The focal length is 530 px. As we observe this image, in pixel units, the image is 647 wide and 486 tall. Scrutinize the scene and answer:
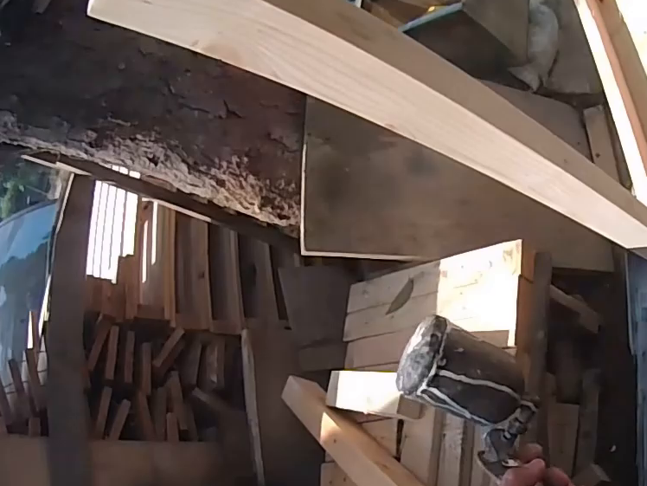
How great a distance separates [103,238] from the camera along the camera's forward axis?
2144 mm

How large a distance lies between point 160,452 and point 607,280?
1.326m

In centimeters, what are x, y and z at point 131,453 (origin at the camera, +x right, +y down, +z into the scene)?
(-50.9, 46.7, 118.8)

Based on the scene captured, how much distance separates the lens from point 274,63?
0.853 feet

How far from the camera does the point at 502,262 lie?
107.7 cm

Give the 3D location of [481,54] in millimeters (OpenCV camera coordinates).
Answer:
(426, -573, 1482)

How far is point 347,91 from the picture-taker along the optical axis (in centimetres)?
28.4

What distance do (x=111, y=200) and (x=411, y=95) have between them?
80.60 inches

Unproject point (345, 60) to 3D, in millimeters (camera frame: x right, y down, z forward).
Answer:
(6, -91, 259)

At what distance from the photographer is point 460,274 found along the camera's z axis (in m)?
1.165

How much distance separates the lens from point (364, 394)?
100.2 centimetres

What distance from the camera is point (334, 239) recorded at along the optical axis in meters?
1.145

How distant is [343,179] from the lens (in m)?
1.249

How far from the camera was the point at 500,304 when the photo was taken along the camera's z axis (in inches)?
40.32
